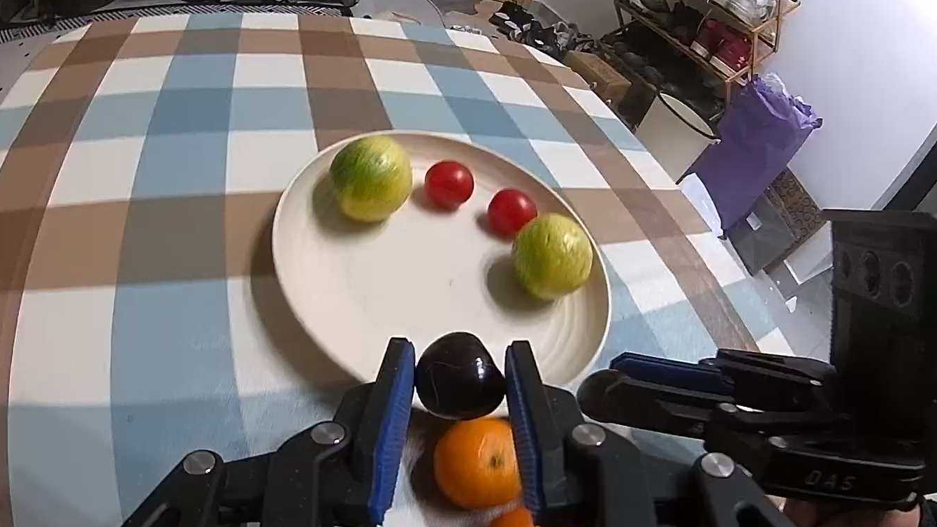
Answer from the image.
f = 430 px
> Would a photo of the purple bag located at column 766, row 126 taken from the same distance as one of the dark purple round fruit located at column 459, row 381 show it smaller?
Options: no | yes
no
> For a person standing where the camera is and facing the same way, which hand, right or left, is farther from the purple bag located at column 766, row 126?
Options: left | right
left
